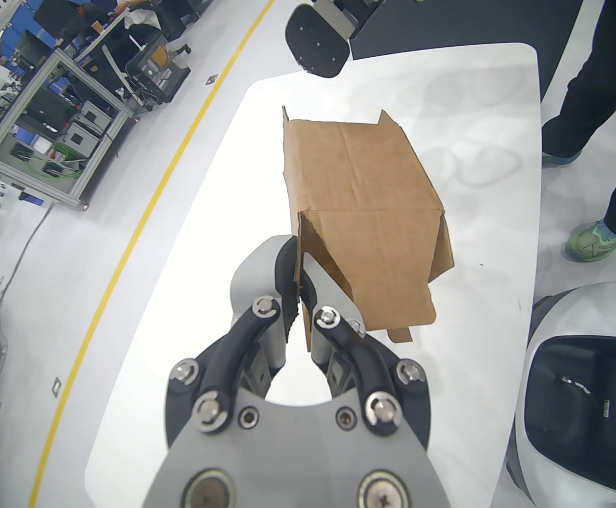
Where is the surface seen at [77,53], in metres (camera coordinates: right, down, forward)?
(-2.148, -1.954, 1.932)

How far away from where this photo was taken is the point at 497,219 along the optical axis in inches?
10.73

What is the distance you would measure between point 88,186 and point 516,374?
3392mm

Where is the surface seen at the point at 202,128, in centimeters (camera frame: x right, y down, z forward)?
(-80.6, -105.4, 186.2)

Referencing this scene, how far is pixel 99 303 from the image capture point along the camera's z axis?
5.465 ft

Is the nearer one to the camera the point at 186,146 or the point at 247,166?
the point at 247,166

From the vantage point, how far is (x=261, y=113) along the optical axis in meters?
0.53

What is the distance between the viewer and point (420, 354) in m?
0.26

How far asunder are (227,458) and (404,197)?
14.0 centimetres

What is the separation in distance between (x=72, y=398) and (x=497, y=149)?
251.9 centimetres

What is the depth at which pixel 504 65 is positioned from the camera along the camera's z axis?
1.071 feet

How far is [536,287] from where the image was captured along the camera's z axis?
2.429 feet

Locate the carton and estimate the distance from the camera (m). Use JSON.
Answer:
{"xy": [365, 201], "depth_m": 0.133}

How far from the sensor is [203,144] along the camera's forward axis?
1.77 m

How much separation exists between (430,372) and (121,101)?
337.8 centimetres

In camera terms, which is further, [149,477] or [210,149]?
[210,149]

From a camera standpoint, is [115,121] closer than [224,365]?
No

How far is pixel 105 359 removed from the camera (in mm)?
1461
